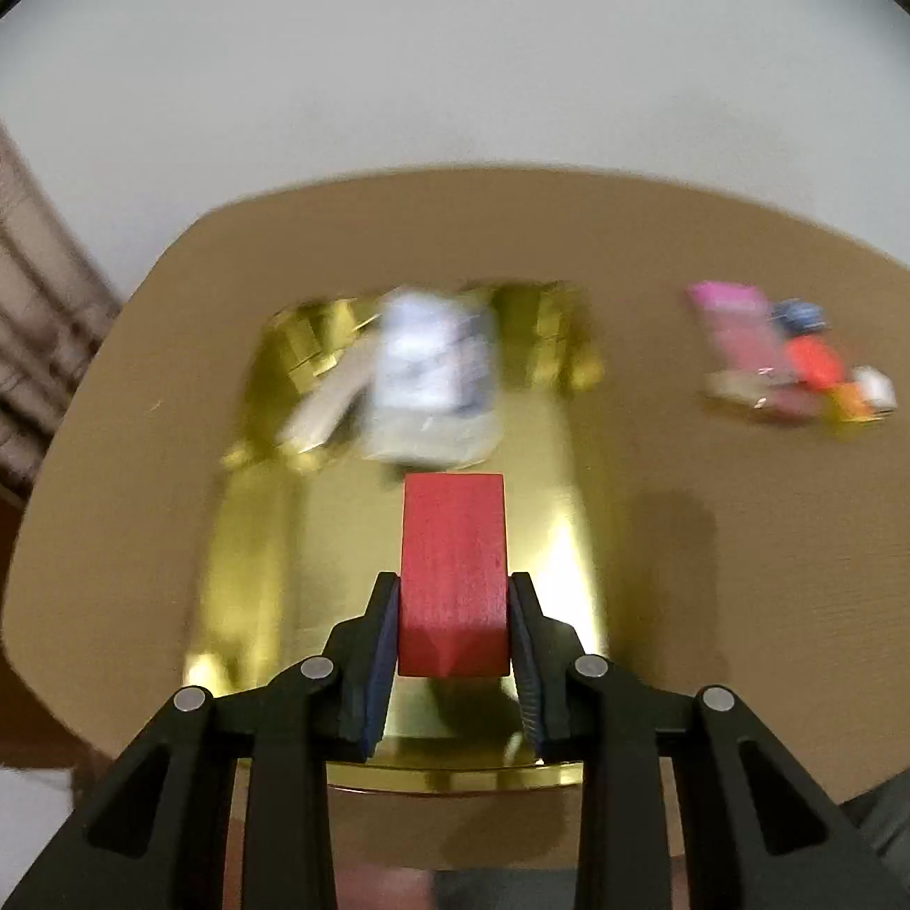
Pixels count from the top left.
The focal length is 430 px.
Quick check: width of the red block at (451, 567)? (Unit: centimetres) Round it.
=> 3
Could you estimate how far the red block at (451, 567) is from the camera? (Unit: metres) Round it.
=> 0.11
